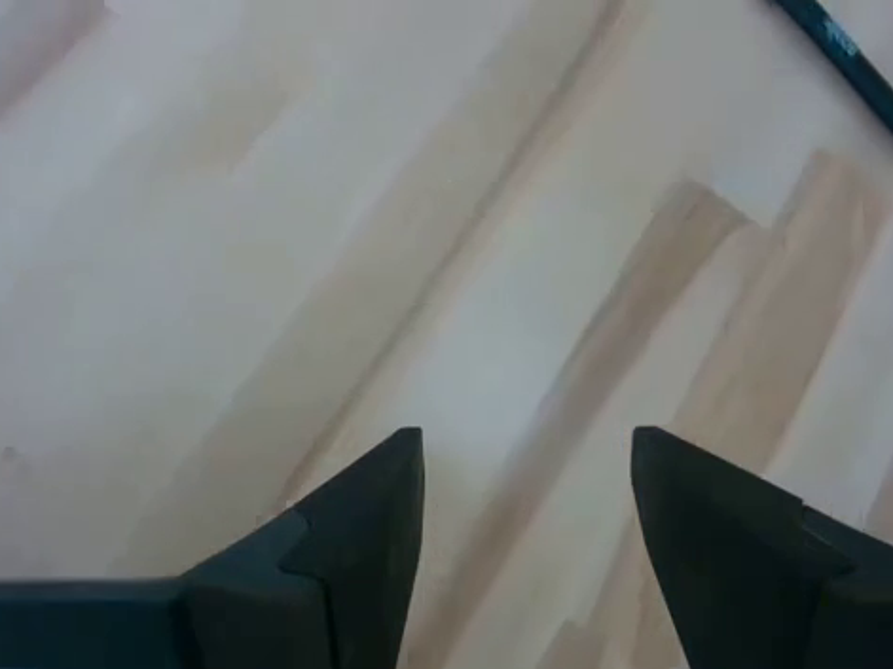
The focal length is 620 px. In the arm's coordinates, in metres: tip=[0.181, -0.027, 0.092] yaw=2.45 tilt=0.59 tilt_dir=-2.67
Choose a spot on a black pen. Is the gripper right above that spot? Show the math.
Black pen: pixel (871, 91)
Spot straight below the gripper: (430, 460)
Gap right in the image ≈ 0.184 m
Gap up in the image ≈ 0.151 m
Image right, in the arm's axes = (cos(yaw), sin(yaw)) = (cos(2.45), sin(2.45)) = (-0.770, 0.638)
Image up, in the arm's axes = (-sin(yaw), cos(yaw)) = (-0.638, -0.770)
Move = gap right · image right + gap up · image up = 0.184 · (-0.770, 0.638) + 0.151 · (-0.638, -0.770) = (-0.238, 0.001) m
Goal = tip + move = (0.181, -0.027) + (-0.238, 0.001) = (-0.057, -0.026) m
Distance to move = √((-0.238)² + 0.001²) = 0.238 m
Lined up (within 0.02 m)? 0.238 ≥ 0.02, so no
